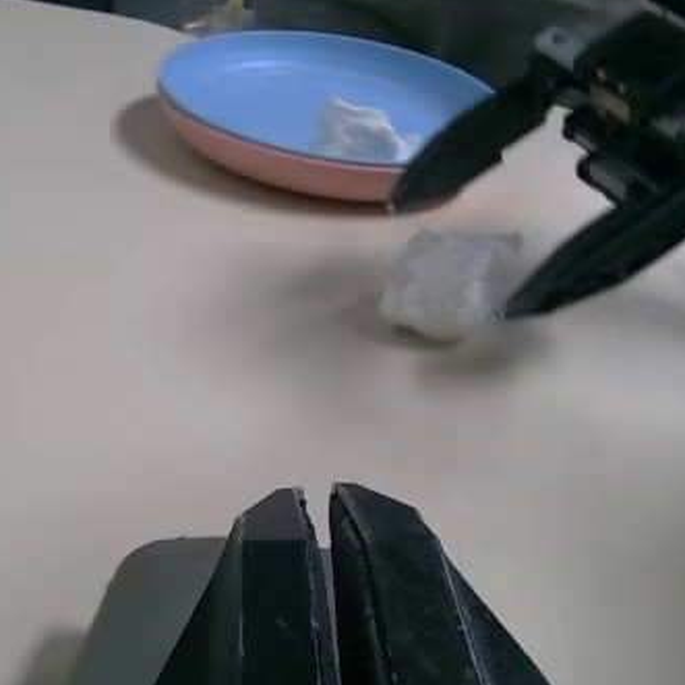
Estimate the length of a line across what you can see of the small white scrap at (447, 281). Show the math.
Real span: about 4.1 cm
Opposite edges: (432, 339), (461, 233)
Span in pixels = sqrt((461 - 432)^2 + (339 - 233)^2) = 110 px
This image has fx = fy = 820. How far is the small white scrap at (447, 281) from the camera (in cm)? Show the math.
Distance from the camera = focal length * real span / span in pixels = 820 * 4.1 / 110 = 30.6 cm
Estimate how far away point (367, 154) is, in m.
0.41
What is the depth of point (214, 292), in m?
0.32
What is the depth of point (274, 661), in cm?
6.4
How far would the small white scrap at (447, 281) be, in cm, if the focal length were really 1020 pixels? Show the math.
Distance from the camera = focal length * real span / span in pixels = 1020 * 4.1 / 110 = 38.0 cm
